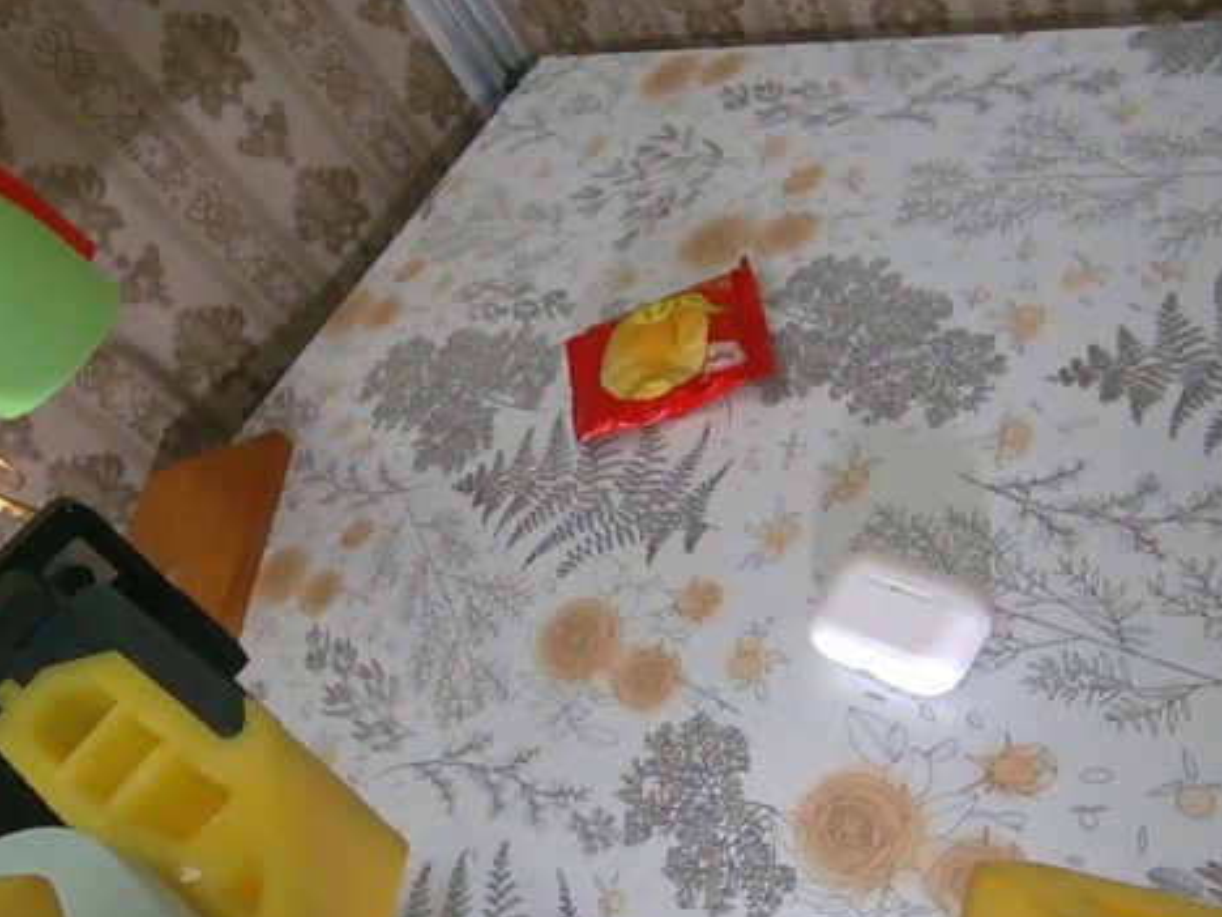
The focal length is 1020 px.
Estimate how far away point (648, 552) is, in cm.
45.6
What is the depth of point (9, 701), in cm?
13.8
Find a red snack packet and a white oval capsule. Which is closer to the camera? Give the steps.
Red snack packet: pixel (672, 346), depth ≈ 49.3 cm
White oval capsule: pixel (904, 628), depth ≈ 35.0 cm
Depths: 35.0 < 49.3
Answer: white oval capsule
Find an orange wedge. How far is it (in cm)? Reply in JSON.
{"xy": [220, 521], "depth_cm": 63.0}
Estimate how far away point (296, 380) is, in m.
0.71
